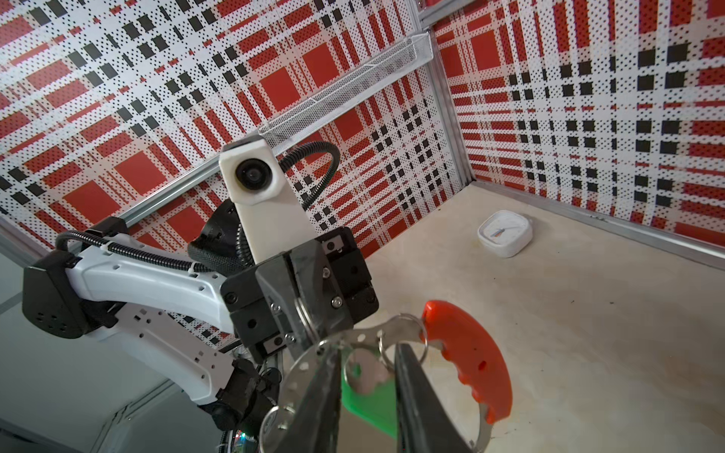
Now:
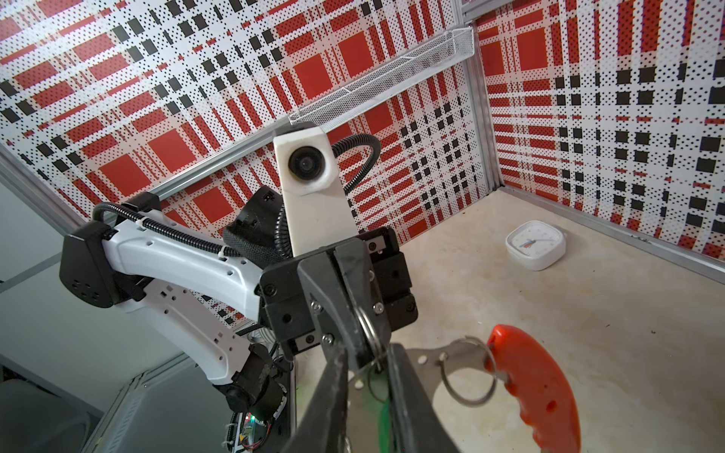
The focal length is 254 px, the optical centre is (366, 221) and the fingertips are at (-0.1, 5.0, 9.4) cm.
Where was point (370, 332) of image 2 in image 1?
[306, 318]
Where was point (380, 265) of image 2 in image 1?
[339, 263]
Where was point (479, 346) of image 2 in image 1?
[414, 321]
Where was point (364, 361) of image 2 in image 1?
[306, 345]
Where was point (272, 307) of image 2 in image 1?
[236, 314]
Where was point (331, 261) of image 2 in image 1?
[287, 263]
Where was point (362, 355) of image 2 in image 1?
[304, 341]
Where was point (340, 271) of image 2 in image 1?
[293, 271]
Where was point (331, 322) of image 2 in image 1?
[286, 319]
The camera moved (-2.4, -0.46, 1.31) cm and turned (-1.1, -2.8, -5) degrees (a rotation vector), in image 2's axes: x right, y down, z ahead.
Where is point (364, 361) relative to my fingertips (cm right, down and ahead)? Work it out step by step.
Same point in image 1: (306, 345)
Lens distortion: small
Without the rotation = (306, 345) rotated by (1.1, 2.8, 5) degrees = (309, 333)
Shift in x = 309 - 364 = -55 px
Pixels from centre = 309 - 366 = -57 px
Depth = (focal length × move right - pixels from centre × move ahead) / shift = (254 × (-2.4) - (-57) × 1.31) / (-55) = (-609.6 - (-74.67)) / (-55) = -534.93 / (-55) = 9.7 cm
Right of the camera ≈ -0.1 cm
Down from the camera ≈ 5.0 cm
Offset = (right, down, depth) - fingertips = (-0.1, 5.0, 9.7) - (-0.1, 5.0, 9.4) = (0.0, 0.0, 0.3) cm
Would closing now pinch that exact spot? yes
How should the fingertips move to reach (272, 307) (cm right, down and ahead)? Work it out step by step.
Same point in image 1: (236, 314)
Lens distortion: small
Without the rotation = (236, 314) rotated by (1.1, 2.8, 5) degrees = (245, 296)
Shift in x = 245 - 272 = -27 px
Pixels from centre = 245 - 366 = -121 px
Depth = (focal length × move right - pixels from centre × move ahead) / shift = (254 × (-2.4) - (-121) × 1.31) / (-27) = (-609.6 - (-158.51)) / (-27) = -451.09 / (-27) = 16.7 cm
Right of the camera ≈ -6.2 cm
Down from the camera ≈ 5.3 cm
Offset = (right, down, depth) - fingertips = (-6.2, 5.3, 16.7) - (-0.1, 5.0, 9.4) = (-6.1, 0.3, 7.3) cm
Would closing now pinch that exact spot? no
